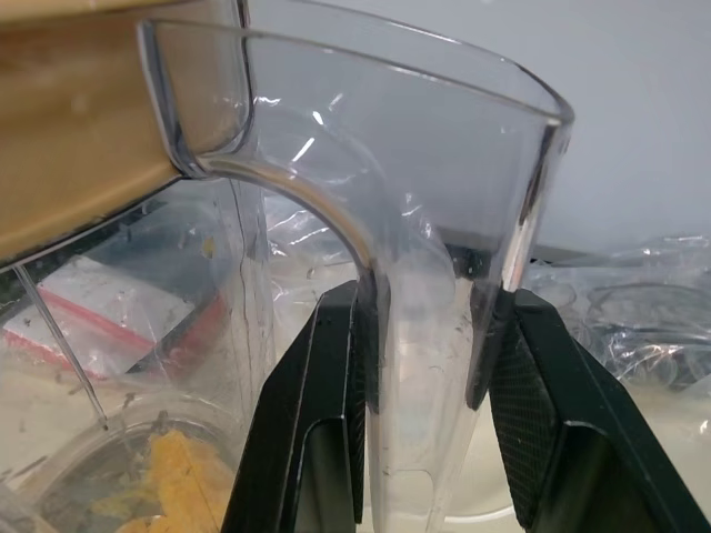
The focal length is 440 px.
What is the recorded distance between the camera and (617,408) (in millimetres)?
64

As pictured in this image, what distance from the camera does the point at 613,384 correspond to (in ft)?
0.239

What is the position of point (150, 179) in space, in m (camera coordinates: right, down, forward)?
(-0.032, -0.014, 0.070)

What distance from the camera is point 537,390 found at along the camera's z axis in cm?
6.4

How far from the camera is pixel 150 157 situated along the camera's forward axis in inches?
2.72

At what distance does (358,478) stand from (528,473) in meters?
0.028

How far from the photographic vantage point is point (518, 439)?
71 mm

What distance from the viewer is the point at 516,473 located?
75 mm

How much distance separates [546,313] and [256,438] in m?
0.054

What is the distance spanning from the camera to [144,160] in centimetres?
6.9

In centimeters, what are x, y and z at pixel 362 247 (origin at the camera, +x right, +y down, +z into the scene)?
(0.2, -0.4, 8.2)

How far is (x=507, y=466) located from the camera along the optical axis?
0.080m

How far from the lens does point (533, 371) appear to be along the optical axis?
6.5 centimetres

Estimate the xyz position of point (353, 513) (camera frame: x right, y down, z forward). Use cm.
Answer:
(0.1, 4.6, 8.0)
